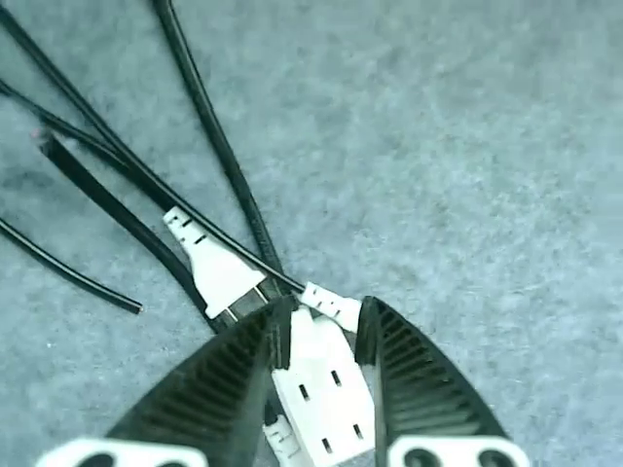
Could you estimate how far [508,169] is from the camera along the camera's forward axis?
0.17 m

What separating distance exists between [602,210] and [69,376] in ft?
0.71

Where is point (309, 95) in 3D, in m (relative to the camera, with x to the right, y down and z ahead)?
(-0.005, -0.050, 0.158)

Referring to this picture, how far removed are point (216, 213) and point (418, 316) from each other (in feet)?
0.29

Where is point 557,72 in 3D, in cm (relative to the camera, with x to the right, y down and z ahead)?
(9.0, -6.3, 17.0)

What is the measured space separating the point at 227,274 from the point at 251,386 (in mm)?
73

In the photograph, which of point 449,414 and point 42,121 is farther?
point 42,121

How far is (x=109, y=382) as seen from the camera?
0.16 metres

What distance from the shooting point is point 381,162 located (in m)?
0.17

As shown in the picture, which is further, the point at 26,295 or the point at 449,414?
the point at 26,295

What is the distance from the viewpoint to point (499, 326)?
0.18 meters

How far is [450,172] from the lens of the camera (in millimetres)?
170

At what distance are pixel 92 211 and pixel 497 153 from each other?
0.15 m

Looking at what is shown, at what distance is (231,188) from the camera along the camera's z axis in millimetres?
159

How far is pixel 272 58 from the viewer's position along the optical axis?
0.15m

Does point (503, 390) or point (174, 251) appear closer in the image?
point (174, 251)

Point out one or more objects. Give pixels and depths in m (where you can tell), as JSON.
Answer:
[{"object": "small white connector", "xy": [332, 305], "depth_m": 0.163}, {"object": "white slotted outlet block", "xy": [325, 389]}, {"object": "flat white plug", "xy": [220, 273], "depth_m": 0.161}]

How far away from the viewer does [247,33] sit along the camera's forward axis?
0.15m
